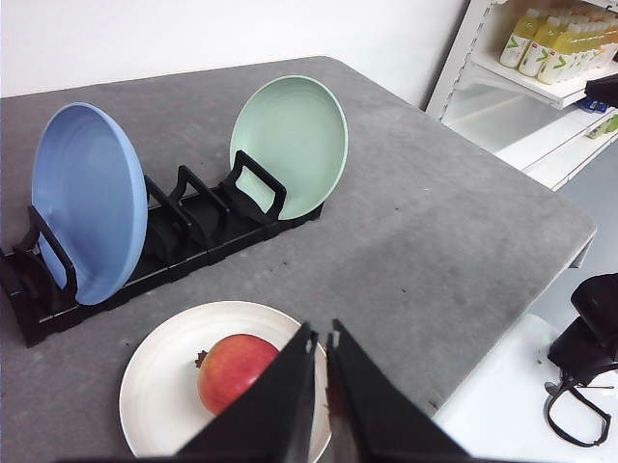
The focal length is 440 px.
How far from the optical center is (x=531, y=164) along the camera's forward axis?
5.890 feet

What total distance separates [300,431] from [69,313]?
43.7cm

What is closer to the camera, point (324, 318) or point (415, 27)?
point (324, 318)

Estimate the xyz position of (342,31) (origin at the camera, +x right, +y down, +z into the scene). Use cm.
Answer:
(5.8, -55.1, 121.6)

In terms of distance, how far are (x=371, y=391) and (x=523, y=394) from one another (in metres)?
0.520

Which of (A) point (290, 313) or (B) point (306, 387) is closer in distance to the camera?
(B) point (306, 387)

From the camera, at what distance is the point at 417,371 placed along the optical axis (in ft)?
1.682

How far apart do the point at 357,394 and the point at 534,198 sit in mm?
911

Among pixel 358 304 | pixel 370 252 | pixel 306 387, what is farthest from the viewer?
pixel 370 252

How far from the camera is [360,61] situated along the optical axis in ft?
4.420

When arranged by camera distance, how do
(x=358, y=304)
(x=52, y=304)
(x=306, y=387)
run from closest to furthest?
(x=306, y=387), (x=52, y=304), (x=358, y=304)

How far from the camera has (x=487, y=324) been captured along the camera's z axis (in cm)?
59.6

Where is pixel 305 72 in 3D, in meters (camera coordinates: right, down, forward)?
(-0.039, -0.390, 1.085)

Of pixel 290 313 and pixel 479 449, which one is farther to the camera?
pixel 290 313

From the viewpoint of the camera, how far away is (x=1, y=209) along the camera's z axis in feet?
1.785

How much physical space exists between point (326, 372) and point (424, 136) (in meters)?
0.928

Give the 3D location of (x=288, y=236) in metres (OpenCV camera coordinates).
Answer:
(-0.048, 0.009, 0.632)

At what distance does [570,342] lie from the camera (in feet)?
1.808

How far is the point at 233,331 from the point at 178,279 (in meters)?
0.101

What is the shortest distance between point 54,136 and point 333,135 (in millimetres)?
324

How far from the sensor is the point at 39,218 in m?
0.450

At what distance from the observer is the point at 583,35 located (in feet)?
4.909

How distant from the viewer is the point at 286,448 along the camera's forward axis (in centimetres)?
7.0
